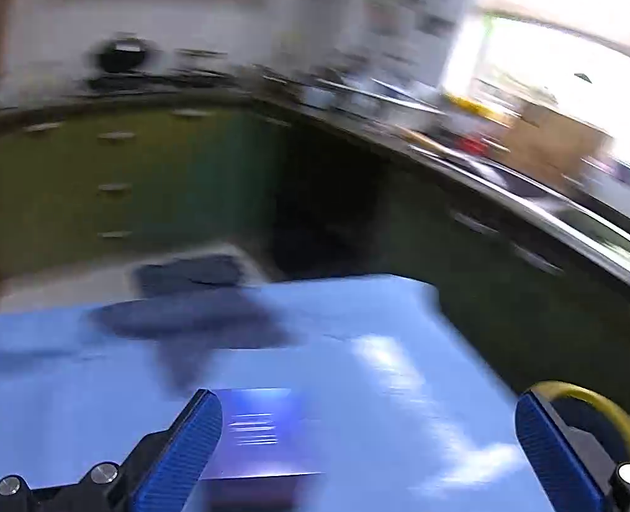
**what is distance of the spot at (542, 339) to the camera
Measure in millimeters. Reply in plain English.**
Relative to the camera, the spot at (542, 339) sits at a depth of 751 mm.

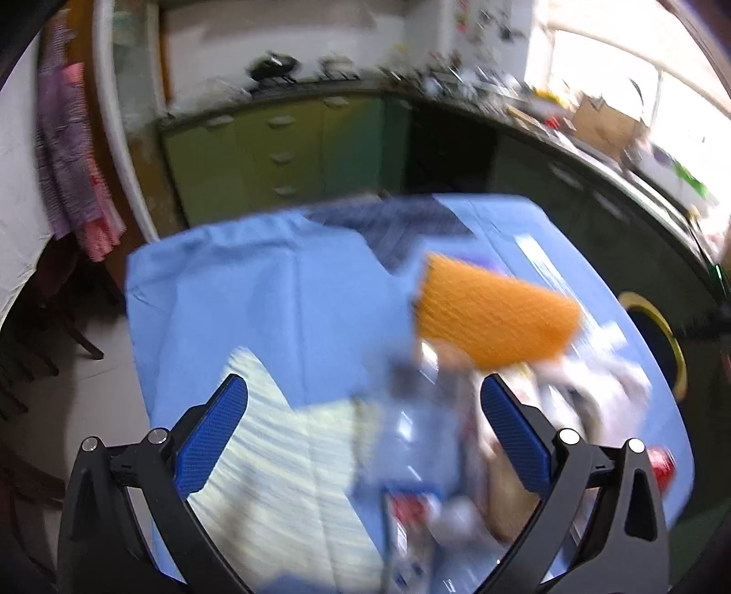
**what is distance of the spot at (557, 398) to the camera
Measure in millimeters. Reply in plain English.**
Relative to the camera, the spot at (557, 398) sits at a depth of 167 mm.

